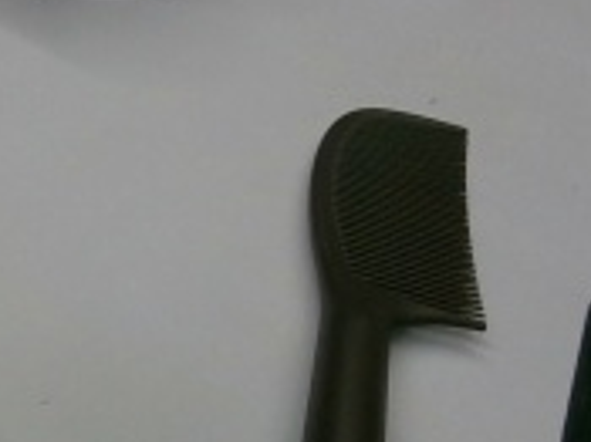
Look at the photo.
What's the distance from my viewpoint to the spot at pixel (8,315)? about 19.4 cm
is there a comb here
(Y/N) Y
